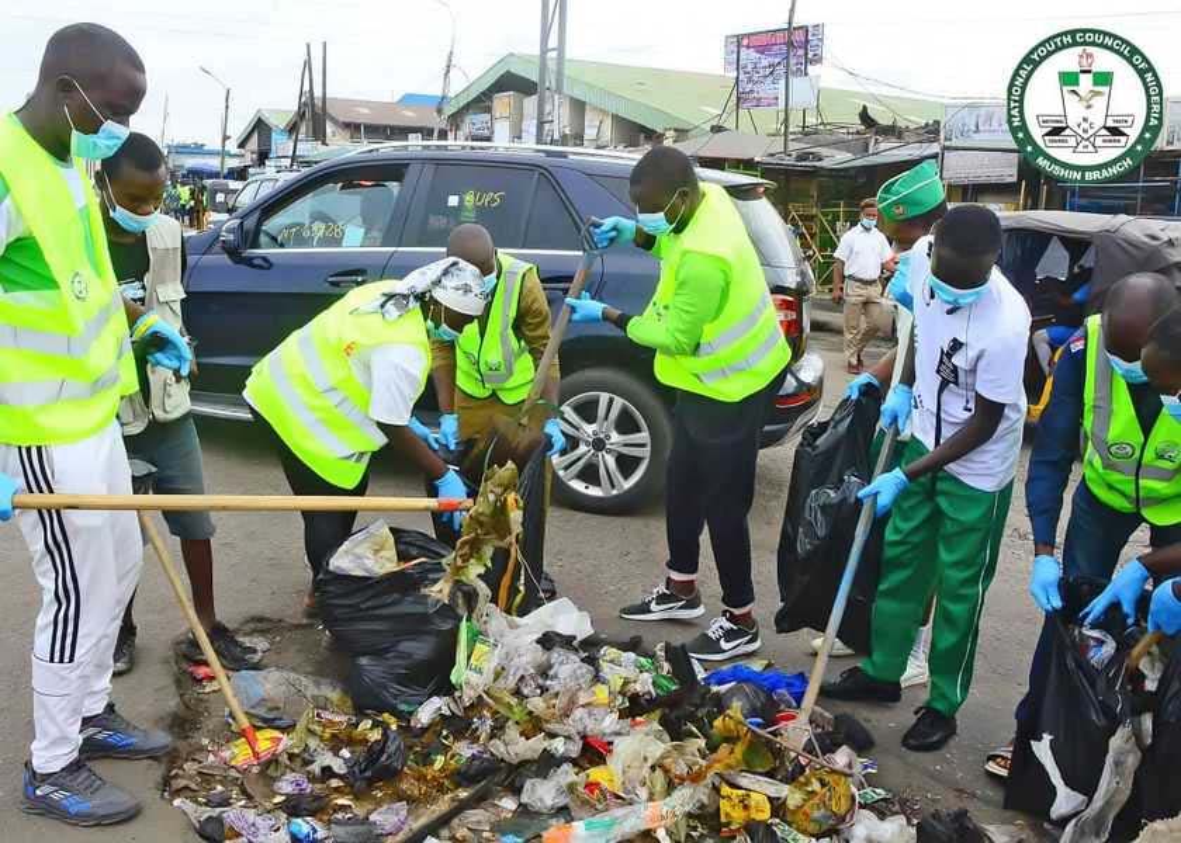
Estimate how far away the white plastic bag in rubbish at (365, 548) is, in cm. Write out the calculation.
Edges: (328, 569), (395, 541)
True size ≈ 24.5 cm
Size in the image = √((395 - 328)² + (569 - 541)²) = 73 px
Focal length ≈ 1050 px
Distance = focal length × true size / size in the image = 1050 × 24.5 / 73 = 352.4 cm
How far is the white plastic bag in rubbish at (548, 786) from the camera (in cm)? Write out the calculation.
Edges: (519, 802), (577, 778)
True size ≈ 17.7 cm
Size in the image = √((577 - 519)² + (802 - 778)²) = 63 px
Distance = focal length × true size / size in the image = 1050 × 17.7 / 63 = 295.0 cm
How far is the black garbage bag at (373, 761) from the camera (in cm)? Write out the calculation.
Edges: (404, 735), (354, 787)
True size ≈ 21.1 cm
Size in the image = √((404 - 354)² + (787 - 735)²) = 72 px
Distance = focal length × true size / size in the image = 1050 × 21.1 / 72 = 307.7 cm
